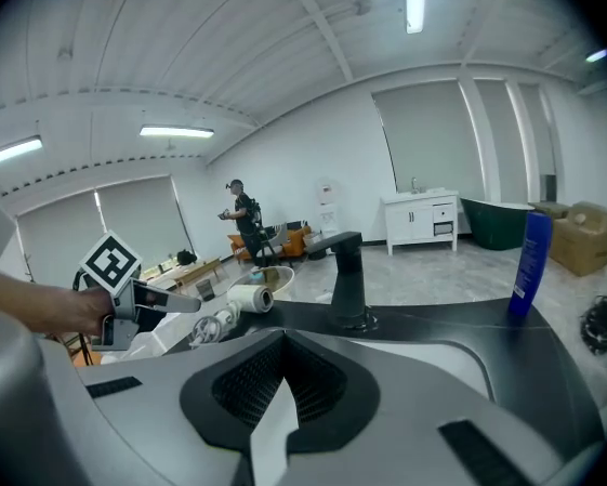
how about the hair dryer @ (250,298), is it farther than 26 centimeters from the camera
Reply YES or NO.
YES
From where this photo was taken, how far away is the spot at pixel (308,223)? Measure in centimeters. Answer in a sentence.
It's 311 centimeters away.
How far does the spot at pixel (253,119) lie from the point of view of this shot? Measure in centimeters. Tell me briefly.
Roughly 260 centimeters.
